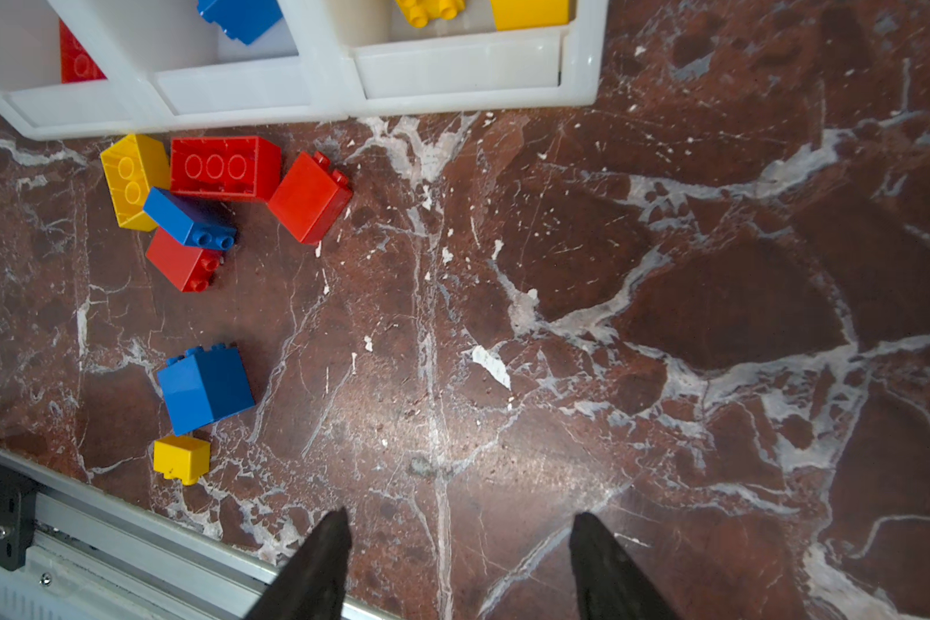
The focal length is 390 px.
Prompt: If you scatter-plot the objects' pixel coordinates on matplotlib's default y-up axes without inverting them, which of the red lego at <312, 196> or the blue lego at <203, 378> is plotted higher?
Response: The blue lego.

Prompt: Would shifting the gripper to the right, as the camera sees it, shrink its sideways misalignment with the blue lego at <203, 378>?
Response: No.

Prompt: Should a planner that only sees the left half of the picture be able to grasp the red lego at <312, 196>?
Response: Yes.

